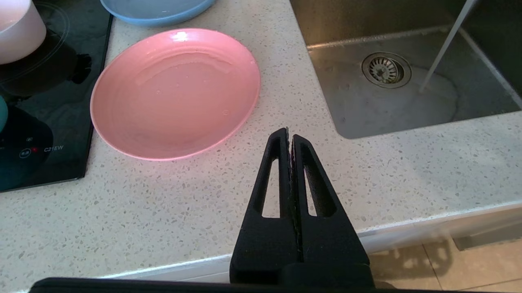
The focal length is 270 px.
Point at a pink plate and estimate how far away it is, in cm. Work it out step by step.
Location: (176, 90)
Endpoints: (94, 126), (255, 62)
Apparent size = √((255 − 94)² + (126 − 62)²) = 173 px
Actual size ≈ 20.4 cm
Distance from the camera = focal length × actual size / apparent size = 270 × 20.4 / 173 = 31.8 cm
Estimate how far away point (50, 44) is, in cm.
39.7
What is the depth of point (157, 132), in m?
0.32
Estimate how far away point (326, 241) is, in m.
0.08
